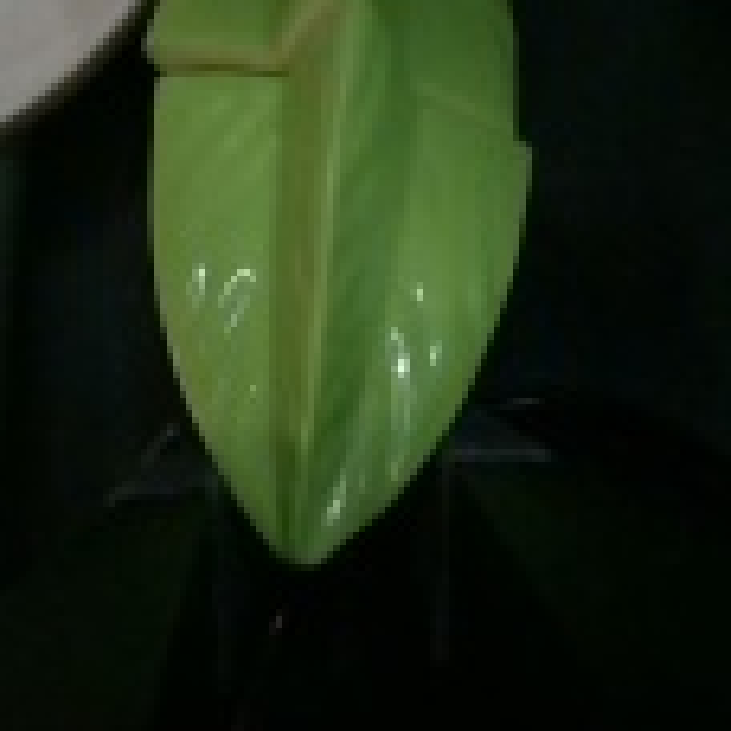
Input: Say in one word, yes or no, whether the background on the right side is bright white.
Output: No
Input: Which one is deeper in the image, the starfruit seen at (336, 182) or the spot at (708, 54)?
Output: The spot at (708, 54).
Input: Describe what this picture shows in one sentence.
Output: A glossy green, ridged object that tapers to a point at the bottom is seen close up against a very dark background, with part of a pale rounded object in the top left corner.
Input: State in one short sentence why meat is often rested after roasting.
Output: Resting helps the meat keep its juices when it is cut.
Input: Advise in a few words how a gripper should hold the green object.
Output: Gently, without squeezing hard.
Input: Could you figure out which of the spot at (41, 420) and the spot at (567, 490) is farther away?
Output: The spot at (41, 420).
